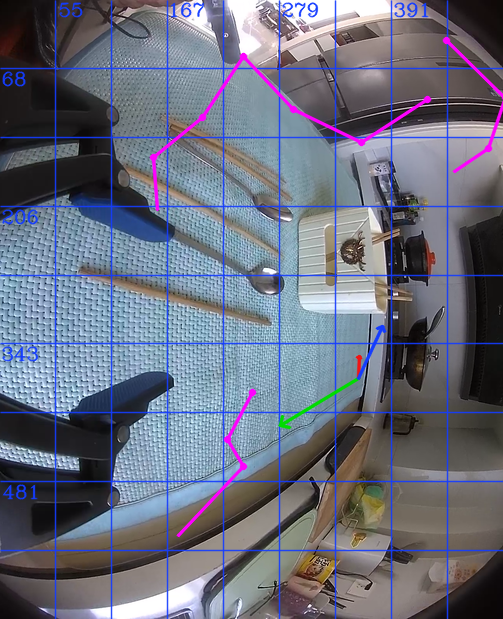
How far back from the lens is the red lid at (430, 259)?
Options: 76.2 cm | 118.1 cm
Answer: 76.2 cm
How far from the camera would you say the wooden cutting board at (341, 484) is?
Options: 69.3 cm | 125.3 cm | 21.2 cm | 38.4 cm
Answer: 38.4 cm
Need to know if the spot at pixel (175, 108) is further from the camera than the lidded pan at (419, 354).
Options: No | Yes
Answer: No
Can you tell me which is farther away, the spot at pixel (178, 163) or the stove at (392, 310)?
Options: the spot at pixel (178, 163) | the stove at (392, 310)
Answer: the stove at (392, 310)
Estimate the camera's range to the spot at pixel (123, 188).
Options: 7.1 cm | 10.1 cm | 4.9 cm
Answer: 7.1 cm
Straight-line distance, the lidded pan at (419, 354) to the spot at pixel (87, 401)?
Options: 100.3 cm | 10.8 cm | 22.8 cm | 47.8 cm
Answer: 100.3 cm
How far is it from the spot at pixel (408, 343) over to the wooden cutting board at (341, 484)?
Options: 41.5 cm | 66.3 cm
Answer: 66.3 cm
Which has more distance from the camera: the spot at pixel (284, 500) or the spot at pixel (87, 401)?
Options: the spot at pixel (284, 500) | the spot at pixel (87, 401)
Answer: the spot at pixel (284, 500)
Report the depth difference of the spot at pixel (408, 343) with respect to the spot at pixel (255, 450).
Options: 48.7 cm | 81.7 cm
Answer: 48.7 cm
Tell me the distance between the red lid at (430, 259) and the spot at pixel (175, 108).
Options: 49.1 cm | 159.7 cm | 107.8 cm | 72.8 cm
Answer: 107.8 cm
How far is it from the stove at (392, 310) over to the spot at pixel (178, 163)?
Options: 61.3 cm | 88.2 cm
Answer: 88.2 cm
